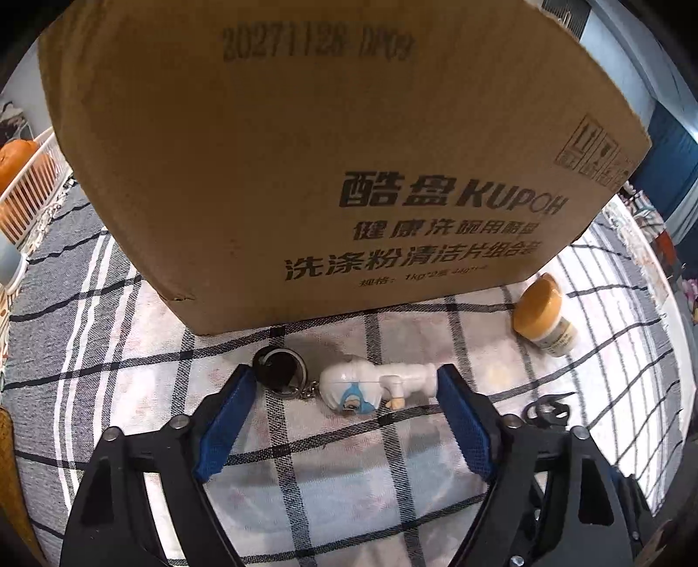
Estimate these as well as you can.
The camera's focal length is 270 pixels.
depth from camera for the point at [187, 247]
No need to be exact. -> 7 centimetres.
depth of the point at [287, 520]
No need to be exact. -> 9 centimetres.
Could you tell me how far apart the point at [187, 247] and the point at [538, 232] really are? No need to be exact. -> 15 centimetres.
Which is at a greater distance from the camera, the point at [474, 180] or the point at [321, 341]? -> The point at [321, 341].
